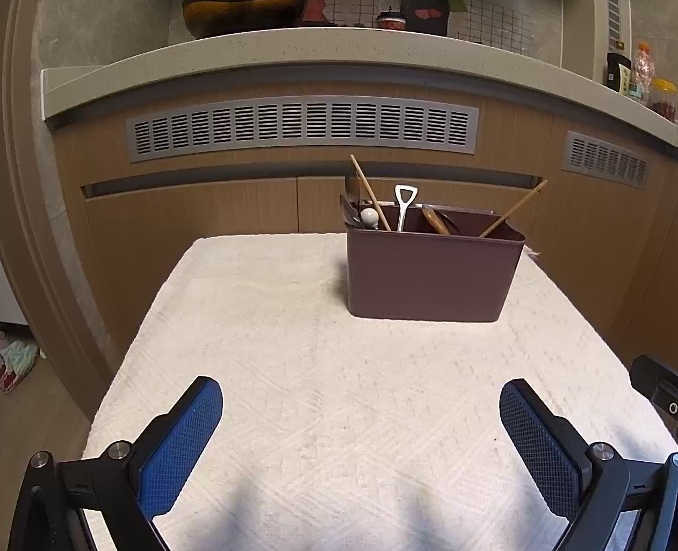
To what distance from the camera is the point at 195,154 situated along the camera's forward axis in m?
0.483

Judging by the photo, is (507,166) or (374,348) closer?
(374,348)

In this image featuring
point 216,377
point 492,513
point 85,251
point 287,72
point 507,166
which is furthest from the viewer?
point 85,251

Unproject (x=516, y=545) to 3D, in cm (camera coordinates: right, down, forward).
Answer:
(11.5, 18.1, 14.1)

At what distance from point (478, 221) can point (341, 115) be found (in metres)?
0.261

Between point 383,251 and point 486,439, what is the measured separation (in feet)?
0.643

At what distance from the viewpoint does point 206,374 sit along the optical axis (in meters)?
0.284

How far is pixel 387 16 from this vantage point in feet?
2.418

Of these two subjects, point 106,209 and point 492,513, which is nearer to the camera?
point 492,513

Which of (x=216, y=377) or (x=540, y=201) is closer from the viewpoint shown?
(x=216, y=377)

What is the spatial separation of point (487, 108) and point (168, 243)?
0.608 m

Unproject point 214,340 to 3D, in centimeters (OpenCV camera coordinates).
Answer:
(-13.1, 6.7, 32.5)

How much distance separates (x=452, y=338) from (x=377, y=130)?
33.1 centimetres

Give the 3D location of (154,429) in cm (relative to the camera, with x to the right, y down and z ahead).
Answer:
(-5.3, 4.3, 7.5)

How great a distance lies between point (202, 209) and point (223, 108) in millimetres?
178

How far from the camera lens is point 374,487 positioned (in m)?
0.195

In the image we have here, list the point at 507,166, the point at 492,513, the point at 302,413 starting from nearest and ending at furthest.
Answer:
1. the point at 492,513
2. the point at 302,413
3. the point at 507,166

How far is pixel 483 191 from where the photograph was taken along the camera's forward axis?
1.731 feet

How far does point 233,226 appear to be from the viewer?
55.1 centimetres

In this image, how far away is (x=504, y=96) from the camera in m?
0.439

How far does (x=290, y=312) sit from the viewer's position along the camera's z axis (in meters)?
0.367

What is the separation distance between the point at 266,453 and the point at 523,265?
0.453 metres

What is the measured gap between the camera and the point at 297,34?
37.5 centimetres
